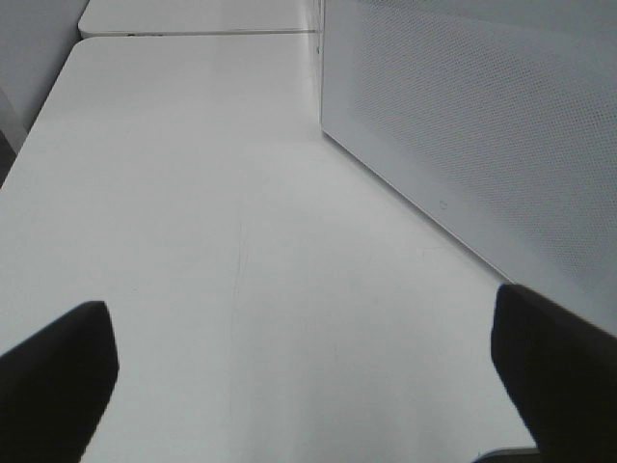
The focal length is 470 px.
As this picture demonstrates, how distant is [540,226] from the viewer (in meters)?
0.36

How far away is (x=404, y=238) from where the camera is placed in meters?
0.46

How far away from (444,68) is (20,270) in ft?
1.34

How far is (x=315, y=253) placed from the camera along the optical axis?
0.45 meters

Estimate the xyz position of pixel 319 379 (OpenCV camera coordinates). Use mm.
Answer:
(10, 130, 369)

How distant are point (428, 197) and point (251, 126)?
0.24 meters

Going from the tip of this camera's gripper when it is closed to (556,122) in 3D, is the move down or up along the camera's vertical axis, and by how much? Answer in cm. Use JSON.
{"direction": "up", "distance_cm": 8.8}

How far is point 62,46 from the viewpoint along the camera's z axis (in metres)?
0.69

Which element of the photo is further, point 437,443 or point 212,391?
point 212,391

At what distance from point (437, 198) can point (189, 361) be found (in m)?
0.26

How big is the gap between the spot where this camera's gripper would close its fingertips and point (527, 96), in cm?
26.8

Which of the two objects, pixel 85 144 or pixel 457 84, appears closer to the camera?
pixel 457 84

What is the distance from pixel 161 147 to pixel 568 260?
0.43 meters

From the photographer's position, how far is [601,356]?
84mm

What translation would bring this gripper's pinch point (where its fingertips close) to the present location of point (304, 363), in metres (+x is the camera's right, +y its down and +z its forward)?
(-0.002, 0.089, 0.257)

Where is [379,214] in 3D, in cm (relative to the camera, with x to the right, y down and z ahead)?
(7.3, 0.4, 47.8)

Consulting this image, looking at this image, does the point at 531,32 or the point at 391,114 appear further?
the point at 391,114

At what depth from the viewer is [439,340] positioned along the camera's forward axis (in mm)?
388

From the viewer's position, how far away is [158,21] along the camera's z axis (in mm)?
747

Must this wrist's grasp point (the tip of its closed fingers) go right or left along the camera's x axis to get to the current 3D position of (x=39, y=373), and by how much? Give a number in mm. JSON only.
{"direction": "left", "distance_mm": 50}

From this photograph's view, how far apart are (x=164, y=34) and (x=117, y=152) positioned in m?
0.26

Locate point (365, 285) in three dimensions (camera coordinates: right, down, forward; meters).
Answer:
(0.053, 0.067, 0.423)

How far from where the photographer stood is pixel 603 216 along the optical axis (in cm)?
31.1

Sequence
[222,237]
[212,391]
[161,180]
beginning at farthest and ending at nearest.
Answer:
1. [161,180]
2. [222,237]
3. [212,391]

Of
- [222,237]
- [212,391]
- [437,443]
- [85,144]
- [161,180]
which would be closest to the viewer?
[437,443]

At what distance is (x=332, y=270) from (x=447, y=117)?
0.545 feet

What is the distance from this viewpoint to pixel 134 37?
71.6cm
